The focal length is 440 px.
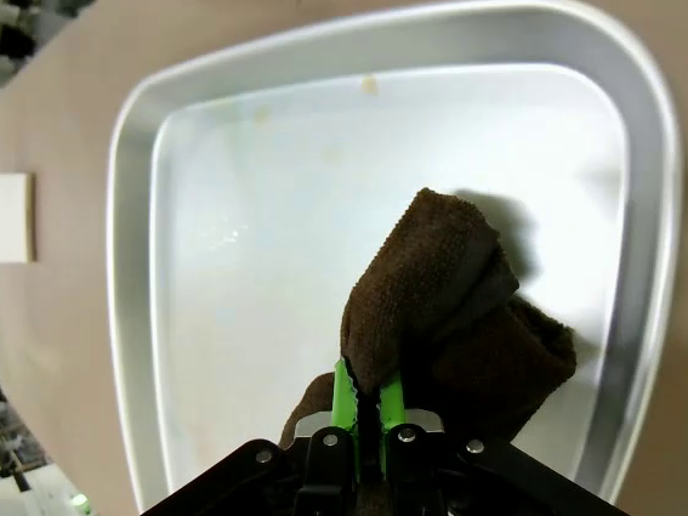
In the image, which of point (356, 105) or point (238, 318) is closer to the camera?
point (356, 105)

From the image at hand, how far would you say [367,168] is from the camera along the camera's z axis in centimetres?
18.0

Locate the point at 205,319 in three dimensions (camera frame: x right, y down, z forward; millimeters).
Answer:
(-81, 36, 249)

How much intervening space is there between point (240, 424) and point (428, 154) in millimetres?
183

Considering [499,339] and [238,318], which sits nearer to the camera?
[499,339]

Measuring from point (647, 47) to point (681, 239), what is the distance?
0.066m

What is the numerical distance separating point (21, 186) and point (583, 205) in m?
0.542

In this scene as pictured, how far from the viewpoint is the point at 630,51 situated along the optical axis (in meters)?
0.100

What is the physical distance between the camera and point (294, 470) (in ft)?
0.300

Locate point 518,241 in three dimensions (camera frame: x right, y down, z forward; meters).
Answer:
(0.062, -0.006, 0.148)

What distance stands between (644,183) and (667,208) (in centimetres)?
1.5

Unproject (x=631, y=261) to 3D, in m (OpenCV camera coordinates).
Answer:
(0.092, 0.001, 0.121)

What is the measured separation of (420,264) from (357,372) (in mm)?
35

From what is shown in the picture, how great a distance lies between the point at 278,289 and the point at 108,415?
272 millimetres

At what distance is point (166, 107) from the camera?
24.8 cm

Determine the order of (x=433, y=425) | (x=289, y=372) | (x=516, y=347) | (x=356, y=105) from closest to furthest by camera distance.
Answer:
(x=433, y=425)
(x=516, y=347)
(x=356, y=105)
(x=289, y=372)

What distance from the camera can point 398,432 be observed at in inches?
3.80

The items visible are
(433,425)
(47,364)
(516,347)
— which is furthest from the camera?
(47,364)

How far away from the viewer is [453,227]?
12.2cm

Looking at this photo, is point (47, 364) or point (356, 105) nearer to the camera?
point (356, 105)

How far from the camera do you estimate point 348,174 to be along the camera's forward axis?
18.5cm

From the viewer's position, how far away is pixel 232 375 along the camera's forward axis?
241 millimetres

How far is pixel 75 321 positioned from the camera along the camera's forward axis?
37.5 centimetres
